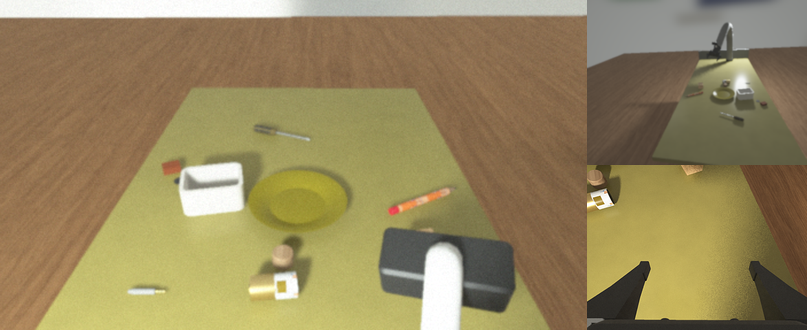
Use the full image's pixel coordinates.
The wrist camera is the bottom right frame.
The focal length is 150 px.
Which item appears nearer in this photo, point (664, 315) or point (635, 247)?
point (664, 315)

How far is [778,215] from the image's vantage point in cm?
123.7

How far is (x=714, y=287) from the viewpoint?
28.4 cm

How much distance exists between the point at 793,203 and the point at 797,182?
247mm

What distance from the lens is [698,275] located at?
0.286 metres

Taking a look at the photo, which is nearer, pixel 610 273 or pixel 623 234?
pixel 610 273

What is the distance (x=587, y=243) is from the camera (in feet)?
0.916

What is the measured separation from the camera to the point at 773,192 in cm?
130.6

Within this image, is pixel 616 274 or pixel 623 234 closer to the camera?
pixel 616 274

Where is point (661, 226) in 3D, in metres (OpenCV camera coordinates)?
(-0.072, -0.043, 0.308)

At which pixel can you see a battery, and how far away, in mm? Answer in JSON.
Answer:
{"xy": [599, 200], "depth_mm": 277}

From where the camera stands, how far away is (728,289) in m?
0.286

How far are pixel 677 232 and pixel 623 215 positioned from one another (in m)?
0.115

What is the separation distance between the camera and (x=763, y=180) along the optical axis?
1.333 m

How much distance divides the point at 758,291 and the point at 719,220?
0.755 feet

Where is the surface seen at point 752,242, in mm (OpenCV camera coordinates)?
(118, -10, 322)

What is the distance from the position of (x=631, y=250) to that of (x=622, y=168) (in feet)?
0.646

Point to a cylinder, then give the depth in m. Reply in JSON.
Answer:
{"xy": [597, 179], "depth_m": 0.296}

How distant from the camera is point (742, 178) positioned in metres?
0.373
